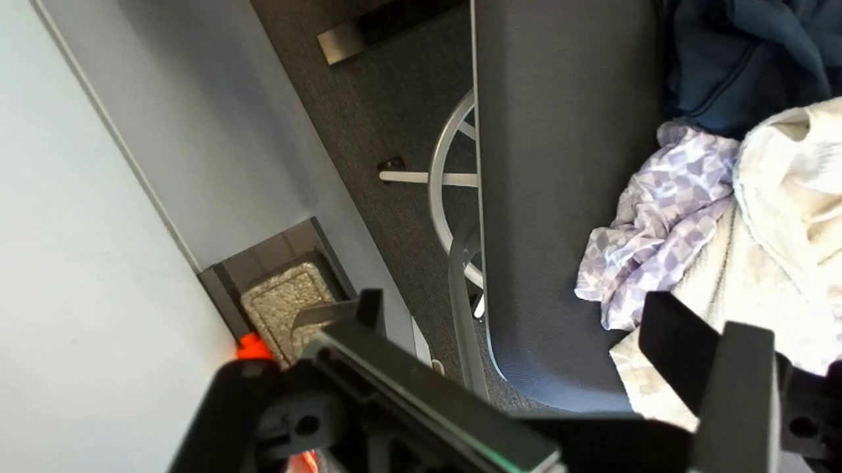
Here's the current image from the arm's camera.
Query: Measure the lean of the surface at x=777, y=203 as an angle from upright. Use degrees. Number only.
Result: 87
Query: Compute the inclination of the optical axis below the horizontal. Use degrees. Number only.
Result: 79
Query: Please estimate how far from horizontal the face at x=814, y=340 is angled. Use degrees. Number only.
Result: 19
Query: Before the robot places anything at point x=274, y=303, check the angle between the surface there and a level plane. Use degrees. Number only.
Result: 2
